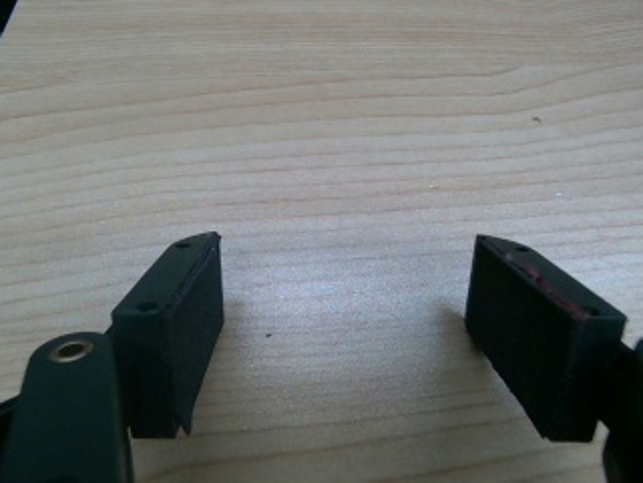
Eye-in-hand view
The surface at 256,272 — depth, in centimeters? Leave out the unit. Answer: 11.3
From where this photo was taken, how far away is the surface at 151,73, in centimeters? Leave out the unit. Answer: 14.9
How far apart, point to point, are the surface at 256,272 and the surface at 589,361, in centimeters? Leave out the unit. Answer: 7.5
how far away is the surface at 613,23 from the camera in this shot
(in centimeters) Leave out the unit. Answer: 17.2
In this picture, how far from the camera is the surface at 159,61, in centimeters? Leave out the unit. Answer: 15.2
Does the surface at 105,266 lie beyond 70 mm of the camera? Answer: Yep
